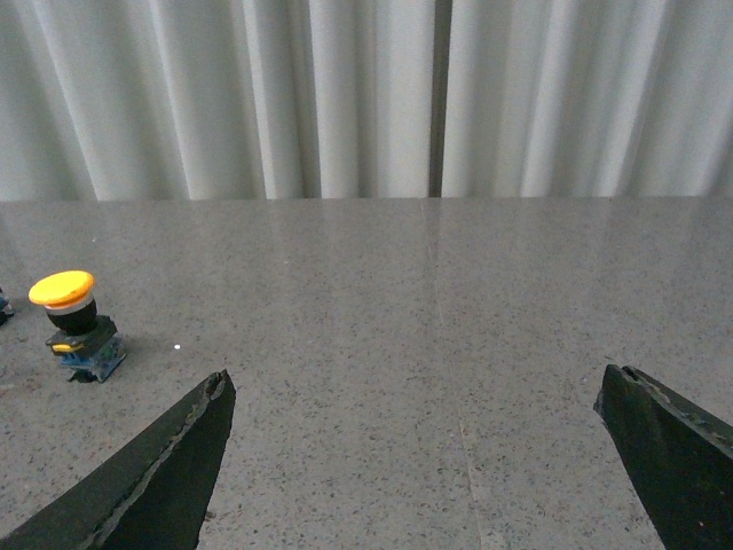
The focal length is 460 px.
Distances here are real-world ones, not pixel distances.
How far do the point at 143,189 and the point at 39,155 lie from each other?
15.1cm

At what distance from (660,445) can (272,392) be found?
0.27 m

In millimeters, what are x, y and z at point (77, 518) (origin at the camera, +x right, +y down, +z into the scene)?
(-39, 32, 60)

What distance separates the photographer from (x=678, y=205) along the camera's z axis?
618 mm

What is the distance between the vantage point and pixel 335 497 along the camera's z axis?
250 mm

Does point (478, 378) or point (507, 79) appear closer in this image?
point (478, 378)

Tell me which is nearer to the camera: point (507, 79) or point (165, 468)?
point (165, 468)

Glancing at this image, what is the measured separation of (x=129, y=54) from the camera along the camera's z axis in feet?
2.02

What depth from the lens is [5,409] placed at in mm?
310

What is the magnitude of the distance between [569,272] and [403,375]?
9.24 inches

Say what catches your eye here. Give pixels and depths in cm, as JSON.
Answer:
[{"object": "yellow button", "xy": [75, 322], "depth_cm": 30.6}]

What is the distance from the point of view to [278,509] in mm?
245

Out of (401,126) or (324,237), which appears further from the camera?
(401,126)

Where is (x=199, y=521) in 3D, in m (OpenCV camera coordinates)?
(-0.031, 0.045, 0.085)

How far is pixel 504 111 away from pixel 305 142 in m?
0.29

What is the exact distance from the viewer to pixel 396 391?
0.32 meters

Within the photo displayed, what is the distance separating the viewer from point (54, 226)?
584 millimetres

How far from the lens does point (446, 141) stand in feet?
2.09
